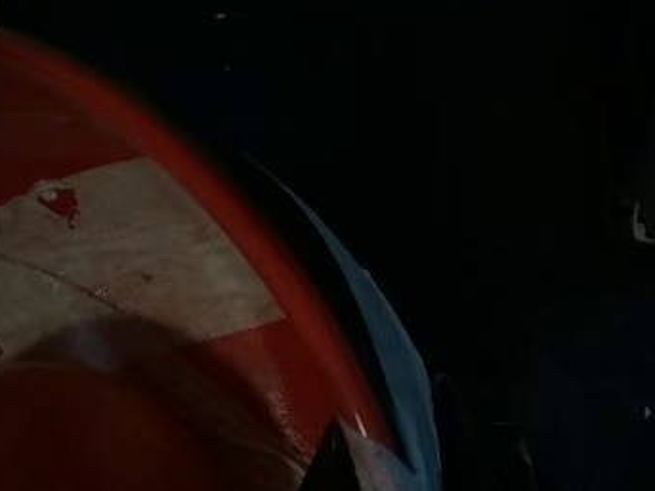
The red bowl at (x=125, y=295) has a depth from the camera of 13.0 cm.
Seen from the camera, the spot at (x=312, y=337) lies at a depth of 7.5 cm.
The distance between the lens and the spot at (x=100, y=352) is 13.5 cm.
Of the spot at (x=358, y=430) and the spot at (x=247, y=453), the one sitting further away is the spot at (x=247, y=453).
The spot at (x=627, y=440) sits 50.8 cm from the camera.
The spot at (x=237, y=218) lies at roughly 7.6 cm from the camera.
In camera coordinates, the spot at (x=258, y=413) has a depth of 12.7 cm.
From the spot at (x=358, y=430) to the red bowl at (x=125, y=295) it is 7.0 cm.
